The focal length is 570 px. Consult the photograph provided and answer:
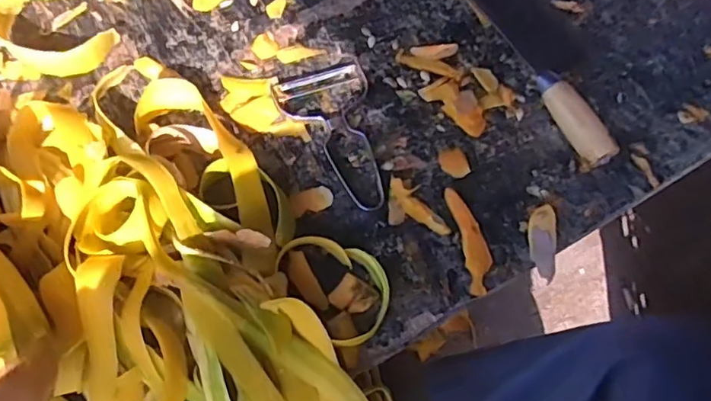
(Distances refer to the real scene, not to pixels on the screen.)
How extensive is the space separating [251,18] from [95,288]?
32.5 centimetres

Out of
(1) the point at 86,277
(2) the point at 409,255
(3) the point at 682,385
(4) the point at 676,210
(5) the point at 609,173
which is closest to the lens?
(3) the point at 682,385

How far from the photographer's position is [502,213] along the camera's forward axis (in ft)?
1.72

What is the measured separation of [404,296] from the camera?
0.48 metres

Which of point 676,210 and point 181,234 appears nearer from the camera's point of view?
point 181,234

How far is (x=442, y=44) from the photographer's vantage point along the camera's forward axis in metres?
0.59

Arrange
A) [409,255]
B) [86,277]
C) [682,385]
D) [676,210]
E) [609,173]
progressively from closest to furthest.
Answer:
[682,385]
[86,277]
[409,255]
[609,173]
[676,210]

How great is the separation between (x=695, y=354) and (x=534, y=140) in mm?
270

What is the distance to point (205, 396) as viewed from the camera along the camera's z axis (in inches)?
15.69

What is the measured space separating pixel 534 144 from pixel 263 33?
0.951 ft

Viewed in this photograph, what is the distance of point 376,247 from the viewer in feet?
1.63

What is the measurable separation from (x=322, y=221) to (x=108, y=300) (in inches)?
7.55

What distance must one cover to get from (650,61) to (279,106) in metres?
0.39

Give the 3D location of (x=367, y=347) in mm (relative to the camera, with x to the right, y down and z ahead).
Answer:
(8, 121, 463)

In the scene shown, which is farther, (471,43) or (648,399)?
(471,43)

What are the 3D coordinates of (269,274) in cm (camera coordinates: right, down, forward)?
(-7.1, 6.0, 45.5)

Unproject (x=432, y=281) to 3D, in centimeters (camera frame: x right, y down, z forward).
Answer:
(6.5, 7.0, 48.9)

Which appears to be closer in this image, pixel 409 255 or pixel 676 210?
pixel 409 255

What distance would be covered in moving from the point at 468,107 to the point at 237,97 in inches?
8.78

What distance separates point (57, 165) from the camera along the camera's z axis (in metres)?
0.46

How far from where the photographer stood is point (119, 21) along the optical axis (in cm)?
57.0

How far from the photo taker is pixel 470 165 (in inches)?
21.16

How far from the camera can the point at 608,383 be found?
1.159 feet
